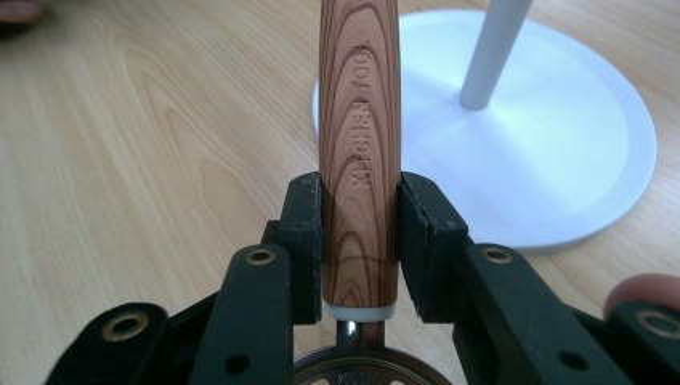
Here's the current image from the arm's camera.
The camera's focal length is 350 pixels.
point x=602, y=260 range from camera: 18 centimeters.
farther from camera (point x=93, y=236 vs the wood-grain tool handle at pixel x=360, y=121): Point x=93, y=236.
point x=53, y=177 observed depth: 21 centimeters.
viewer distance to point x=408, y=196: 9 centimeters.
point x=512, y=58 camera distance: 25 centimeters.
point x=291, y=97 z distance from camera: 25 centimeters.
